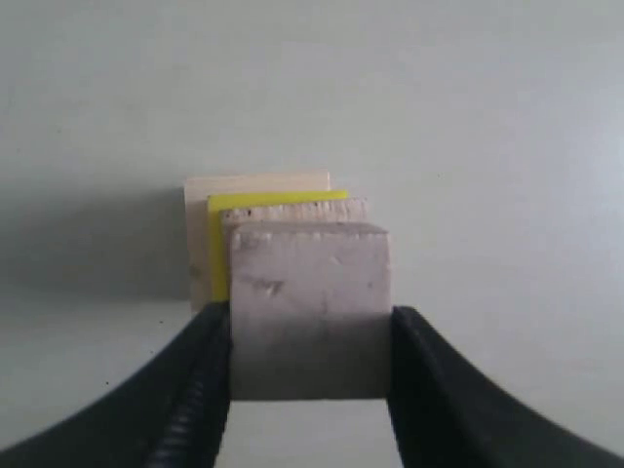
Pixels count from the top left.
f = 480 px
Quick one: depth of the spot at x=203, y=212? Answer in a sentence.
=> Relative to the camera, the spot at x=203, y=212 sits at a depth of 10.1 inches.
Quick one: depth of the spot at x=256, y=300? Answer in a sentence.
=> Relative to the camera, the spot at x=256, y=300 sits at a depth of 4.3 inches.
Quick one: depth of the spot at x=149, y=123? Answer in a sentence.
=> Relative to the camera, the spot at x=149, y=123 sits at a depth of 12.9 inches.
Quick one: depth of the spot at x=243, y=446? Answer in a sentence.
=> Relative to the camera, the spot at x=243, y=446 sits at a depth of 2.4 inches.
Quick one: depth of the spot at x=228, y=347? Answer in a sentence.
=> Relative to the camera, the spot at x=228, y=347 sits at a depth of 4.2 inches.
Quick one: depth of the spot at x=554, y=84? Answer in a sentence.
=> Relative to the camera, the spot at x=554, y=84 sits at a depth of 14.9 inches.
